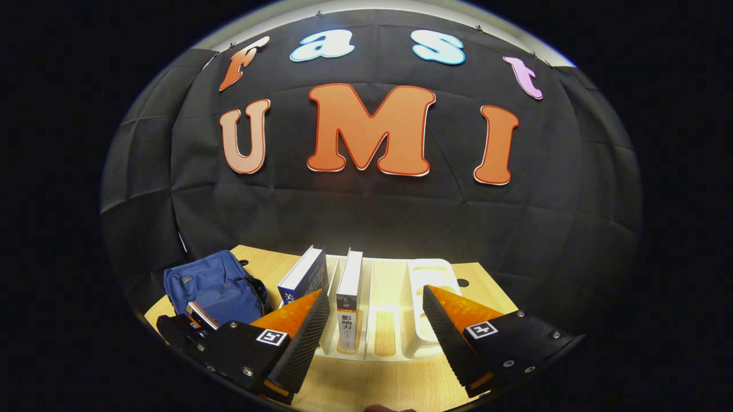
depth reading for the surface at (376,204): 52.8 cm
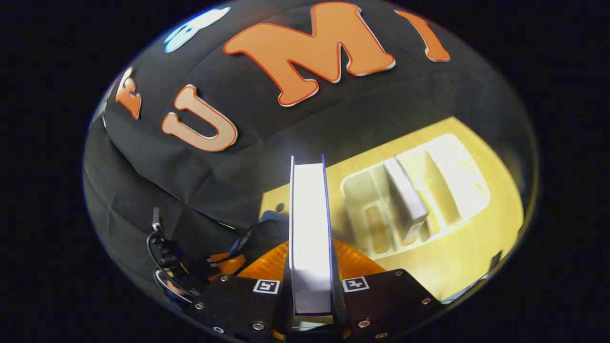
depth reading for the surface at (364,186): 40.2 cm
